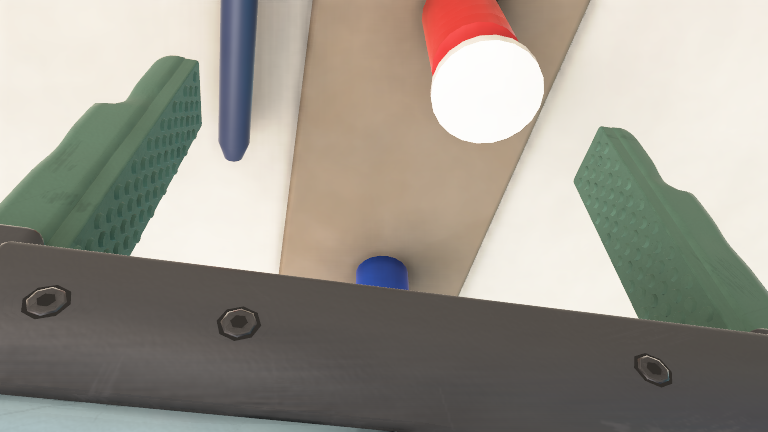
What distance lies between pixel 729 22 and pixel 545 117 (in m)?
0.098

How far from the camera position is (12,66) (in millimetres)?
275

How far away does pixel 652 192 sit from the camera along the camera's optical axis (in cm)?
12.5

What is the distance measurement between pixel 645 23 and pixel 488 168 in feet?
0.354

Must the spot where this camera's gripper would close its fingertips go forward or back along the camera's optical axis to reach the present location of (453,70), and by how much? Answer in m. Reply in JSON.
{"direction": "forward", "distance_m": 0.033}

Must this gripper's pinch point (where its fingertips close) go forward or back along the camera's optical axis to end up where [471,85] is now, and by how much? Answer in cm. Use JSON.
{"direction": "forward", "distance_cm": 3.6}

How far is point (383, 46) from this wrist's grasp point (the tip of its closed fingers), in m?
0.126

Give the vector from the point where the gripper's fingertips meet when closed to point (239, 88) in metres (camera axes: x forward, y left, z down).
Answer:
(0.098, 0.073, -0.034)

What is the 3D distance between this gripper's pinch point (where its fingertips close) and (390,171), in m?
0.160

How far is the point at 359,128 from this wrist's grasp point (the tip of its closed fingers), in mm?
144

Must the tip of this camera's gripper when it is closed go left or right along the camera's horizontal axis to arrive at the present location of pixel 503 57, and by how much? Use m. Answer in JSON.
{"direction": "right", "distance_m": 0.036}

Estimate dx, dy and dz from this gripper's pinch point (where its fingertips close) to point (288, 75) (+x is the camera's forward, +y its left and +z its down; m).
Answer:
(0.129, 0.055, -0.049)

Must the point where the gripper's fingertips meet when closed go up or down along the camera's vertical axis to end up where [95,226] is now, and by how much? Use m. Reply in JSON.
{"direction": "down", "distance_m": 0.028}

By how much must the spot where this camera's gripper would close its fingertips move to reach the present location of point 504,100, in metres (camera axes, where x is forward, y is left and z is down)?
(0.039, -0.038, -0.015)

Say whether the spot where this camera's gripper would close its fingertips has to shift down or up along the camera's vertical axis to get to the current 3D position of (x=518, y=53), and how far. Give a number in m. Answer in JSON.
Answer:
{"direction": "up", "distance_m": 0.029}

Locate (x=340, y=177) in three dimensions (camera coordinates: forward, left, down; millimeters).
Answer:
(312, 26, -23)

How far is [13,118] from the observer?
0.294m

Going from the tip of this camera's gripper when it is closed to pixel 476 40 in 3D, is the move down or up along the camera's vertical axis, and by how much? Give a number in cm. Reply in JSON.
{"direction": "up", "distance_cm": 3.4}

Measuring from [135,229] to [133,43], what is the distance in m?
0.198

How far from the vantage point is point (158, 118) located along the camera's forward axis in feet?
0.374
